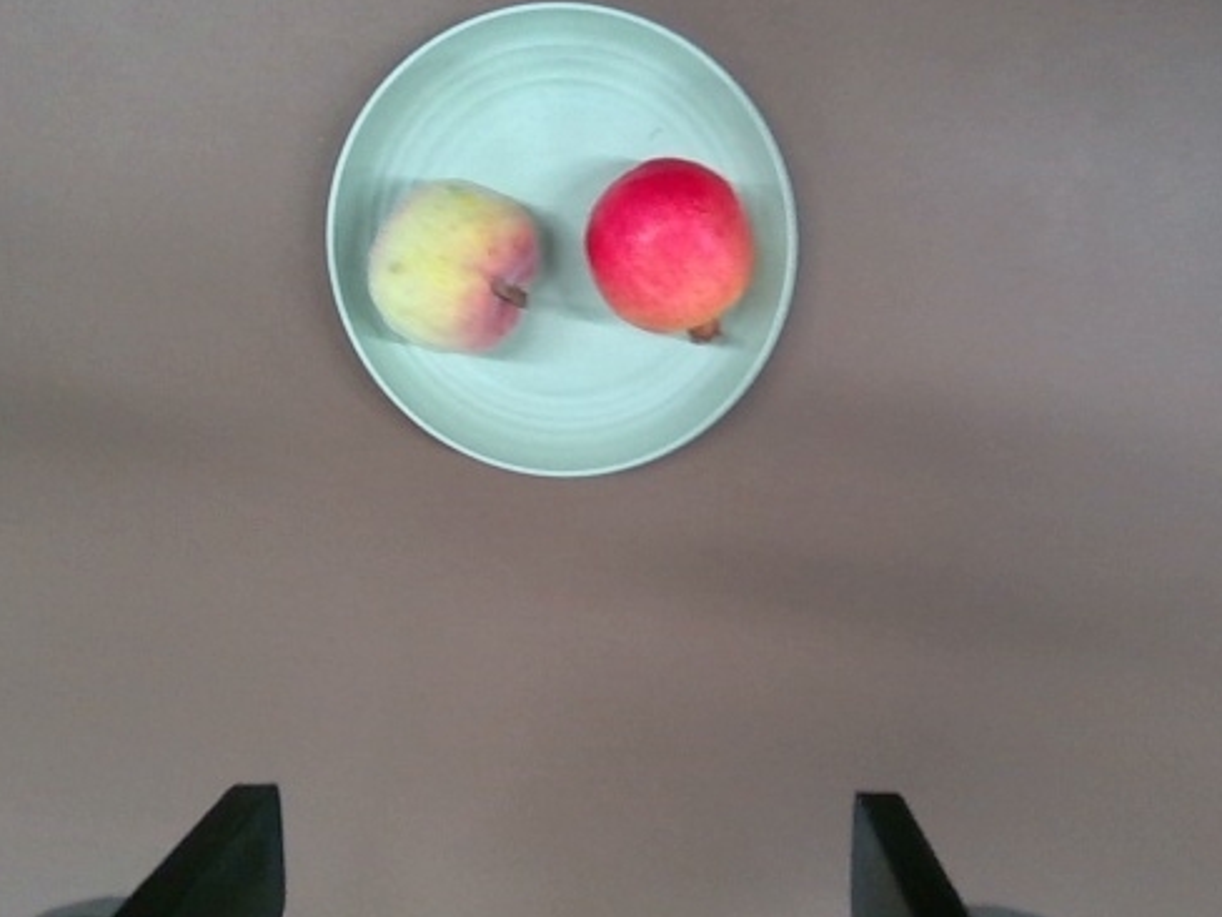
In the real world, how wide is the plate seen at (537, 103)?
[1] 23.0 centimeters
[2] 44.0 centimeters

1

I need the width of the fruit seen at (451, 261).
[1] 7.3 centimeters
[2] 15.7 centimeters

1

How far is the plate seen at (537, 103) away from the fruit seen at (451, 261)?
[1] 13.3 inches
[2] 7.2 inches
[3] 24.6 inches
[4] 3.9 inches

4

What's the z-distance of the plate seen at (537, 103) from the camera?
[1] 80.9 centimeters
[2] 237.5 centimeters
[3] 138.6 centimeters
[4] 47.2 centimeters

4

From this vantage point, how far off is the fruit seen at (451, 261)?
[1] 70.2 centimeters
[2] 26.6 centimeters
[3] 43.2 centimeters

3

